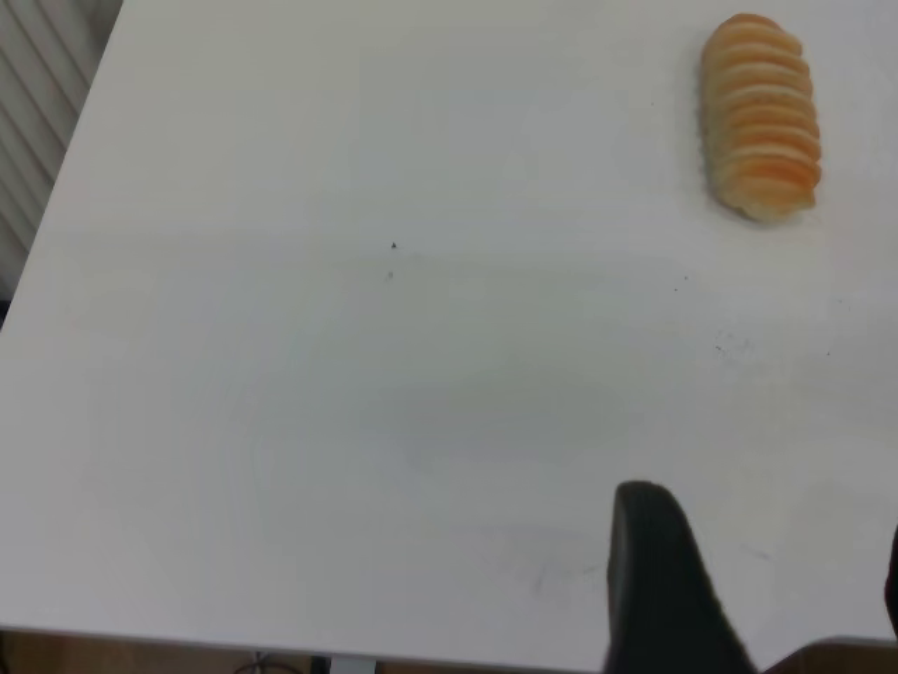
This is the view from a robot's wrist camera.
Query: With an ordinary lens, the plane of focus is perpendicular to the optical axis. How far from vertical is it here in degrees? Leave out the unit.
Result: 62
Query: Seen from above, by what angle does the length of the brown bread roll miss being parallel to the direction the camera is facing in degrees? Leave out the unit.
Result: 6
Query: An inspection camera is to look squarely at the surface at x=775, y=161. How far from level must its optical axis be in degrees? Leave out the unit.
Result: 76
